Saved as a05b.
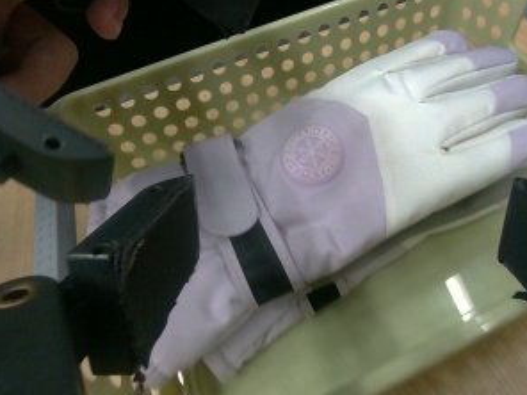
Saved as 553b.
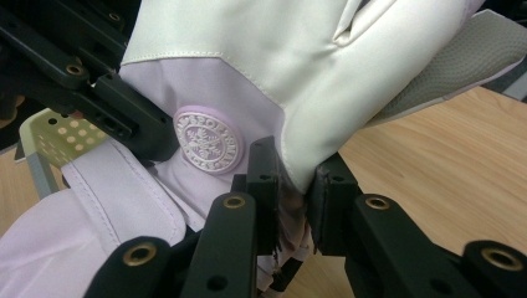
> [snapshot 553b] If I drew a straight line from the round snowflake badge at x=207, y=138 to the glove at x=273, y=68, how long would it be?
They're about 33 millimeters apart.
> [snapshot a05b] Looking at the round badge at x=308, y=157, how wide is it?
Maybe 28 millimeters.
